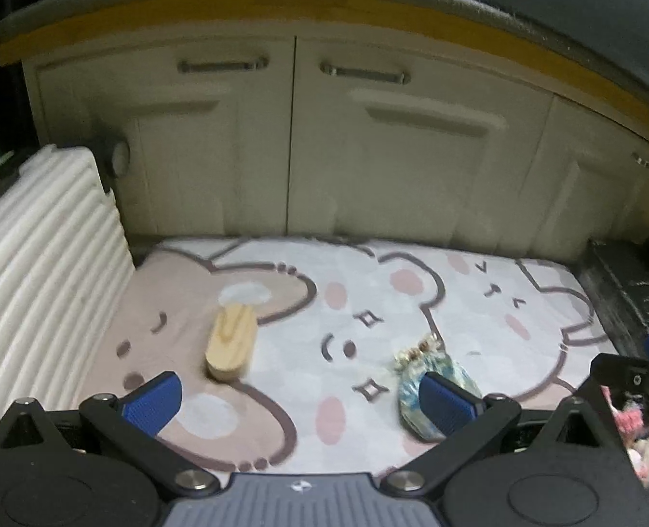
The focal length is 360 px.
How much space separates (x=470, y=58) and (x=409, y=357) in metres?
0.35

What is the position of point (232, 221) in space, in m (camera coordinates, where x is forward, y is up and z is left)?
(0.513, 0.062, 0.134)

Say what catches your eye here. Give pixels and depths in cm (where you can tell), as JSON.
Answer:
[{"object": "light wooden block", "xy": [231, 342], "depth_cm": 35.4}, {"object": "black box", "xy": [638, 421]}, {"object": "pouch", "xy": [417, 374]}, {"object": "white ribbed suitcase", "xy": [11, 286], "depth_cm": 21.3}]

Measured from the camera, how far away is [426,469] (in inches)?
2.46

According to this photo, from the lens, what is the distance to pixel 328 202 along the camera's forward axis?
0.50 meters

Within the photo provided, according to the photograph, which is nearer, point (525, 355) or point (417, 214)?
point (525, 355)

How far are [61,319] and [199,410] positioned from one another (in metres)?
0.17

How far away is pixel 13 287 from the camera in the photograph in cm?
21.5

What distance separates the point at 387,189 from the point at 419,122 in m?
0.11

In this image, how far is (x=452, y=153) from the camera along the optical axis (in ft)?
1.49

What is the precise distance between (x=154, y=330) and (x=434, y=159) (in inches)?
16.44

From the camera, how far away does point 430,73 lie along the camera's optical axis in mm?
381

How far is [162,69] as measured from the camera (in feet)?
1.16

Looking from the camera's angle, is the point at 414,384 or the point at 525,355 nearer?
the point at 414,384

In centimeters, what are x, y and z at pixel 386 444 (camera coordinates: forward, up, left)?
(30.3, -16.7, -6.0)

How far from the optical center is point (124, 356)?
0.35 metres

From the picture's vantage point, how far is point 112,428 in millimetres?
70

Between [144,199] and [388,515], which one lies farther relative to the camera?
[144,199]
